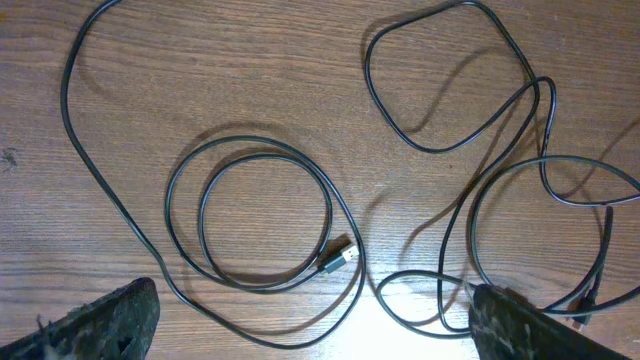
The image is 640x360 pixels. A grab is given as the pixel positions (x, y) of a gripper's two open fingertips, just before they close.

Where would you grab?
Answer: [[326, 241], [345, 275]]

